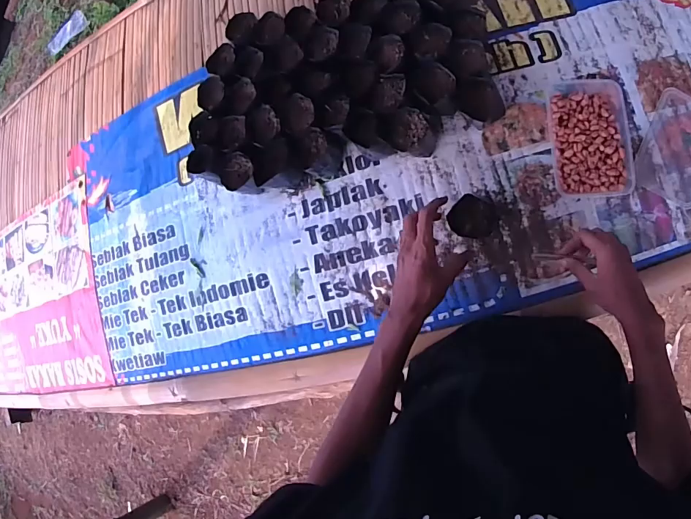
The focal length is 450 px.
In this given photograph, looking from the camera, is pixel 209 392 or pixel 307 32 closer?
pixel 307 32

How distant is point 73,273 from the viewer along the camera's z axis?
930 mm

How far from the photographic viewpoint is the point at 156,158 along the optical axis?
2.750ft

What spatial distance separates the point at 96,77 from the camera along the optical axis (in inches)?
37.01

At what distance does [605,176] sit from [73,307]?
1122mm

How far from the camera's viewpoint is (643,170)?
0.543 metres

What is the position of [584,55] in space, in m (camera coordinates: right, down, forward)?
(0.359, -0.314, 0.567)

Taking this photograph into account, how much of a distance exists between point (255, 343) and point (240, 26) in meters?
0.543

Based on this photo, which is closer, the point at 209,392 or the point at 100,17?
the point at 209,392

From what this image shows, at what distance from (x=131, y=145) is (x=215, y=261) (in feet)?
1.129

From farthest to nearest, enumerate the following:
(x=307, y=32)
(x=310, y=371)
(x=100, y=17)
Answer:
(x=100, y=17) → (x=310, y=371) → (x=307, y=32)

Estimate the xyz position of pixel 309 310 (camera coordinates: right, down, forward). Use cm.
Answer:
(-6.0, 8.1, 71.8)

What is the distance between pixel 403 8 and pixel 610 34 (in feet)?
1.102

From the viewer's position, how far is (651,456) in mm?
363

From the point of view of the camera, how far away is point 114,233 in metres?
0.873

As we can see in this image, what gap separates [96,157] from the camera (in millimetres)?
910

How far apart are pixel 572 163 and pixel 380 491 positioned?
0.486m

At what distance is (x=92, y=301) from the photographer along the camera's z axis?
0.901 m

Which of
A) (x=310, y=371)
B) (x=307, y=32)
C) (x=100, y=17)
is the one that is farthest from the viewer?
(x=100, y=17)

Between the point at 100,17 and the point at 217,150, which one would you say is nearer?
the point at 217,150

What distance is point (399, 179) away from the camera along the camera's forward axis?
0.668 m

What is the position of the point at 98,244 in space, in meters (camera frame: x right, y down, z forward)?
(-0.554, -0.015, 0.888)

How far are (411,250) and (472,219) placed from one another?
96 millimetres
